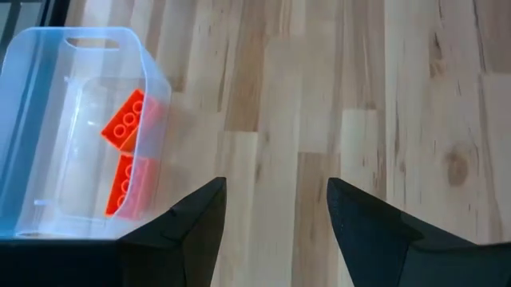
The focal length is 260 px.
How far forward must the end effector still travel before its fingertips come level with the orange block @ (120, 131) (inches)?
That'd be 6.7 in.
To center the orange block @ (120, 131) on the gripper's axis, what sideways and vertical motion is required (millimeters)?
The gripper should go 159 mm left and 24 mm down.
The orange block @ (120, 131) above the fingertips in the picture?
Yes.
